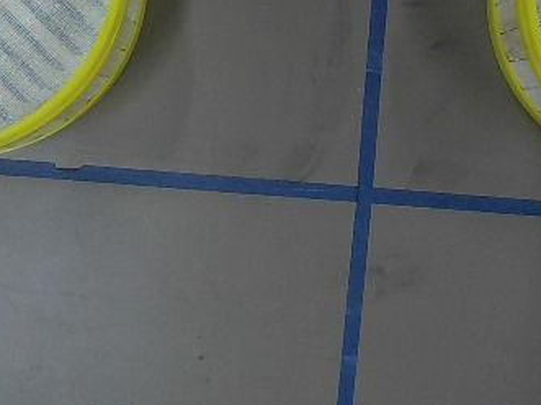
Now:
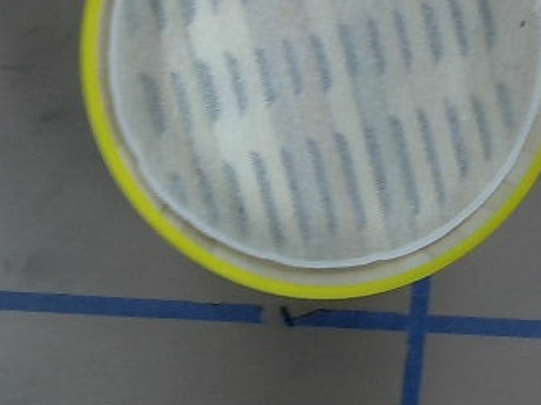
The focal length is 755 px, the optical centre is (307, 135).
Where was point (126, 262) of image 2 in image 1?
[501, 166]
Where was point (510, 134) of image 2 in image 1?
out of view
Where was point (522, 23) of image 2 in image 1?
out of view
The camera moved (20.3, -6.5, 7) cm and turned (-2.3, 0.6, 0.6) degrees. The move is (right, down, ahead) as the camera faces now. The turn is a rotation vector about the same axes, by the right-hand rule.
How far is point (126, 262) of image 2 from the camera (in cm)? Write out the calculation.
In image 1: (501, 166)
Lens distortion: small
With the camera's turn undone = (501, 166) rotated by (2.3, -0.6, -0.6) degrees = (493, 134)
Shift in x = 493 - 126 = 367 px
Pixels from centre = 493 - 307 = 186 px
Depth = (focal length × move right - pixels from centre × move ahead) / shift = (755 × 20.3 - 186 × 7) / 367 = (15326.5 - 1302) / 367 = 14024.5 / 367 = 38.2 cm
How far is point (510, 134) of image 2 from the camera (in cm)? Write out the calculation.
In image 1: out of view, so can't triangulate
Estimated depth ≈ 37.8 cm
